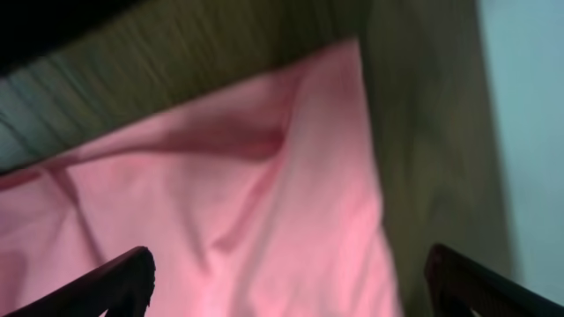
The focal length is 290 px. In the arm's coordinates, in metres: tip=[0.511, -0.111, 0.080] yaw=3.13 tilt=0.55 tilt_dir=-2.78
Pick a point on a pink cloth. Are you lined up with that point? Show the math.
Pink cloth: at (232, 184)
Spot straight below the gripper: (211, 183)
Error right in the image: about 0.012 m
Error up in the image: about -0.003 m
Image right, in the arm's axes = (cos(yaw), sin(yaw)) = (cos(3.13), sin(3.13)) = (-1.000, 0.012)
Image up, in the arm's axes = (-sin(yaw), cos(yaw)) = (-0.012, -1.000)
Move = error right * image right + error up * image up = 0.012 * (-1.000, 0.012) + (-0.003) * (-0.012, -1.000) = (-0.012, 0.003) m
New position = tip + move = (0.511, -0.111) + (-0.012, 0.003) = (0.499, -0.108) m
Length of the move = sqrt((-0.012)^2 + 0.003^2) = 0.012 m
Lined up (within 0.02 m)? 0.012 < 0.02, so yes
